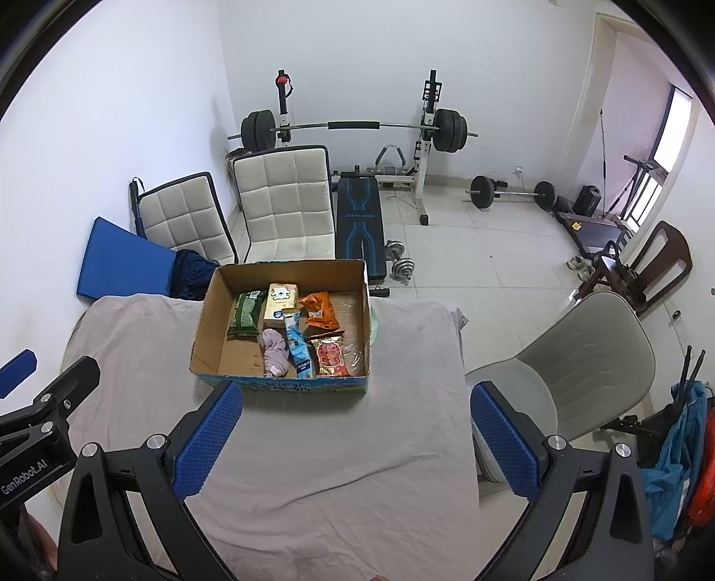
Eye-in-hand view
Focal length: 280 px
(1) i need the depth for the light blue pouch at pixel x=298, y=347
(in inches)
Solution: 21.6 in.
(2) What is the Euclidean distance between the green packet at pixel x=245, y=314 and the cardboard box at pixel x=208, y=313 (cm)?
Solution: 8.4 cm.
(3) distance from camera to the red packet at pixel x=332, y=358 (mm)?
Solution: 536 mm.
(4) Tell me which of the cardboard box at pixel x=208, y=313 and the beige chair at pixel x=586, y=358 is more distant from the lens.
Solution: The beige chair.
